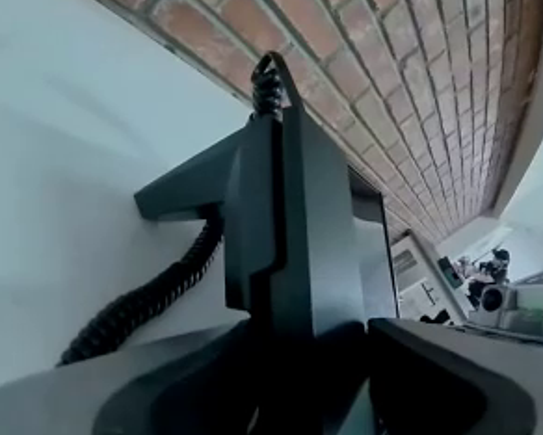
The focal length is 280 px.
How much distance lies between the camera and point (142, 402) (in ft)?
0.195

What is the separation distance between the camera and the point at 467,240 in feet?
7.632

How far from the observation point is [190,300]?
0.142 metres

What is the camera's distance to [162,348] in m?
0.085

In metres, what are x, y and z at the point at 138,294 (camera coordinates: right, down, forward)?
(-0.057, 0.033, 0.116)

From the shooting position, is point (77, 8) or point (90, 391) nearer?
point (90, 391)

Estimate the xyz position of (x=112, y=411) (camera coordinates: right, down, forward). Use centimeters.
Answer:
(-3.7, 4.4, 5.5)

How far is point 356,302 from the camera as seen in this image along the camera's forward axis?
0.105m

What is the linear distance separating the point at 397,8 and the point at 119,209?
0.469 meters

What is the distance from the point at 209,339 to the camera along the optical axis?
9.2 centimetres

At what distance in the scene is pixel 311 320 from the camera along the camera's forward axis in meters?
0.089

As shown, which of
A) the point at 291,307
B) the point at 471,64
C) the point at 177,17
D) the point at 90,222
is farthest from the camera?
the point at 471,64

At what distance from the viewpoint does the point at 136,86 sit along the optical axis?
8.65 inches

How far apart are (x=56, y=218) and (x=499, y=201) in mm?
2538

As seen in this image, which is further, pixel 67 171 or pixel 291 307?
pixel 67 171

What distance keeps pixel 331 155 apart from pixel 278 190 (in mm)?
28

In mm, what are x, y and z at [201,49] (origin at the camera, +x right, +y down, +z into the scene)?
(-95, -214, 325)

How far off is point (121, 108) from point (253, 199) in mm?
156

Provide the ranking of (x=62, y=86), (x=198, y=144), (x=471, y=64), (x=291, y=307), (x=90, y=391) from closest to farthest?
(x=90, y=391) < (x=291, y=307) < (x=62, y=86) < (x=198, y=144) < (x=471, y=64)

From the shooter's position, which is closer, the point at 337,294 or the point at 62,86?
the point at 337,294

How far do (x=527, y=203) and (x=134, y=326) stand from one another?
3119 mm

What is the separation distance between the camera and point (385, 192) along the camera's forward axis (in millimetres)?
916

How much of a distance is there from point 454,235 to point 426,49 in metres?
2.494
